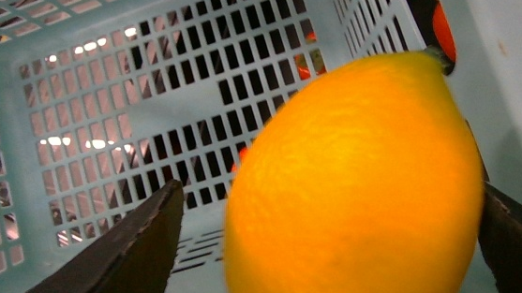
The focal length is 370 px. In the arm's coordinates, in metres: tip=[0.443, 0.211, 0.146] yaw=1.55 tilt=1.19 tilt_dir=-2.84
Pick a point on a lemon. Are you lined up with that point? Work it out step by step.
Lemon: at (354, 190)
Where the gripper would land, going straight down: (322, 194)
Offset right in the picture ≈ 0.019 m
Offset up in the picture ≈ -0.008 m
Picture right, in the arm's axes = (cos(yaw), sin(yaw)) = (cos(1.55), sin(1.55)) = (0.021, 1.000)
Picture up, in the arm's axes = (-sin(yaw), cos(yaw)) = (-1.000, 0.021)
Move = offset right × picture right + offset up × picture up = 0.019 × (0.021, 1.000) + (-0.008) × (-1.000, 0.021) = (0.008, 0.019) m
Target = tip + move = (0.443, 0.211) + (0.008, 0.019) = (0.451, 0.230) m
Length of the move = √(0.008² + 0.019²) = 0.021 m
Lined up (within 0.02 m)? 0.021 ≥ 0.02, so no
